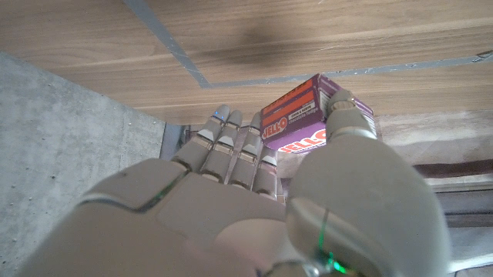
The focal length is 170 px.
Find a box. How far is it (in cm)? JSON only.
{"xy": [293, 116], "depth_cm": 12.4}
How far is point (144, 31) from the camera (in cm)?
19.3
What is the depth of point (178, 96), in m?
0.362
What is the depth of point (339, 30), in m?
0.194
